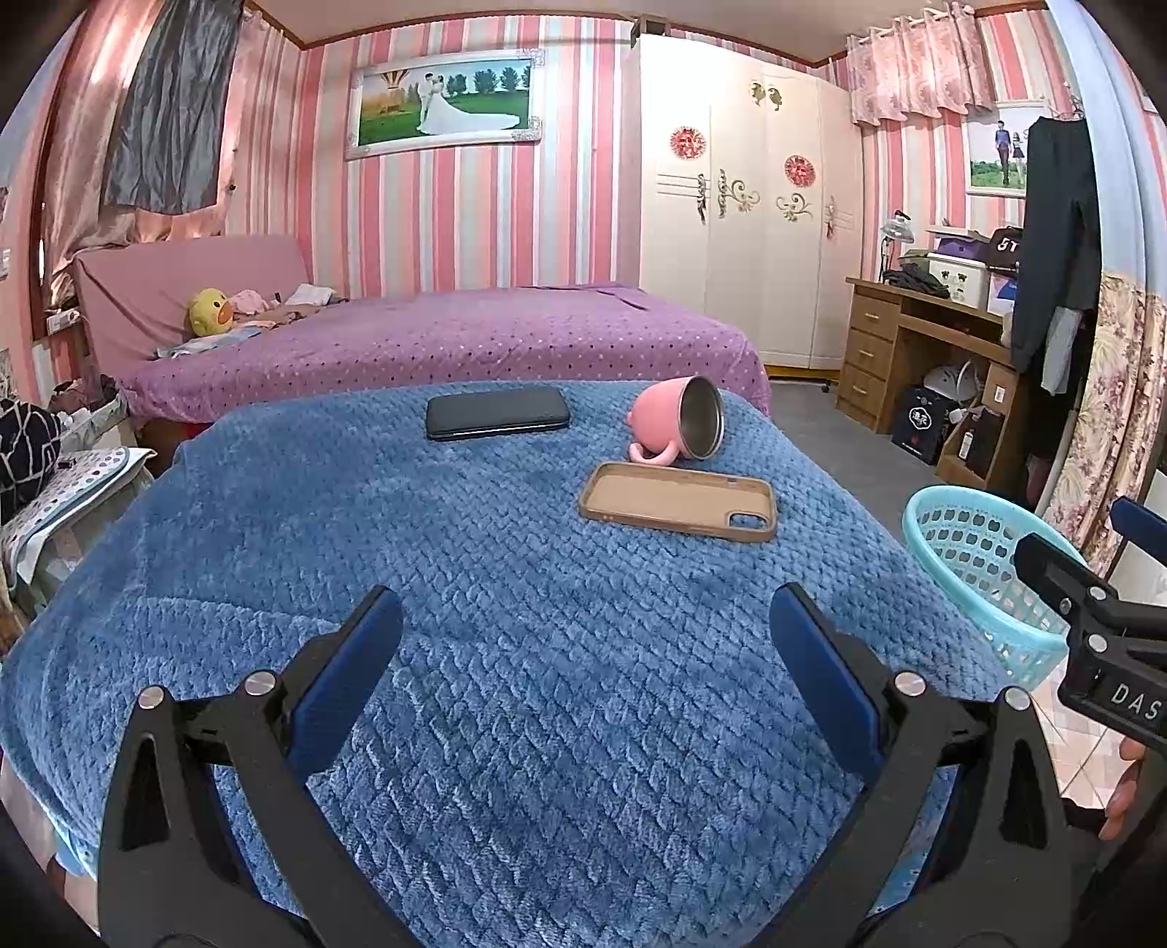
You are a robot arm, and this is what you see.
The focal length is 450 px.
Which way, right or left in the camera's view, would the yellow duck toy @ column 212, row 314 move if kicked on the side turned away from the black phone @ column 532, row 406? Right.
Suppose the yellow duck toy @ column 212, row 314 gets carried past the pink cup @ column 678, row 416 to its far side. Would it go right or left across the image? Right.
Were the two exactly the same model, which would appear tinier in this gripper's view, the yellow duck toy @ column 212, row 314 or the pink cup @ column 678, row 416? The yellow duck toy.
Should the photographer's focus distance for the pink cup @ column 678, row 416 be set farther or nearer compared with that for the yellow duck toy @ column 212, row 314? Nearer.
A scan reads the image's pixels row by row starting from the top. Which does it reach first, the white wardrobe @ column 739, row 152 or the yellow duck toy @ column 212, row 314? The white wardrobe.
